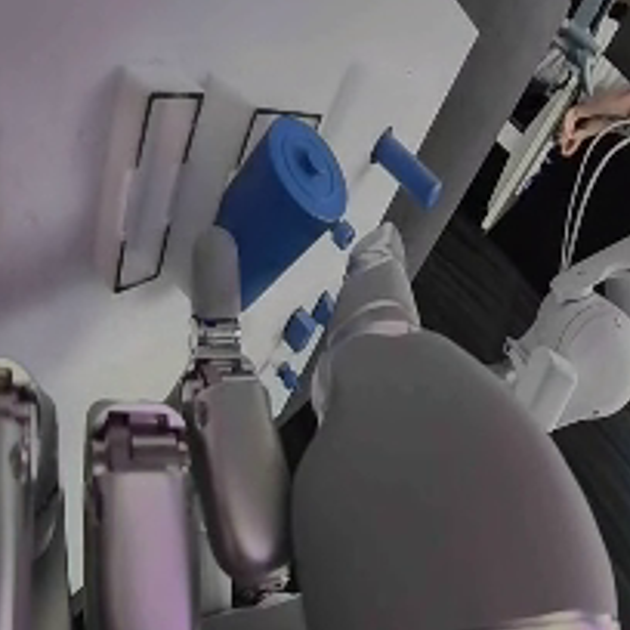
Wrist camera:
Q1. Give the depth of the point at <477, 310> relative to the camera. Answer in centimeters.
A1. Around 205 cm.

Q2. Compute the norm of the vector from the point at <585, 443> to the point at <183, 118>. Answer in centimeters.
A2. I get 223 cm.

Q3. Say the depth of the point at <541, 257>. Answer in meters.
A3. It's 2.29 m away.

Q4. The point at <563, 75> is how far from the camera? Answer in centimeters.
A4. I'd say 140 cm.

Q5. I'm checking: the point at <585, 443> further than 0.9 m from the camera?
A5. yep

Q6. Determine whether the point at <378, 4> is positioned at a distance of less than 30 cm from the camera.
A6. yep

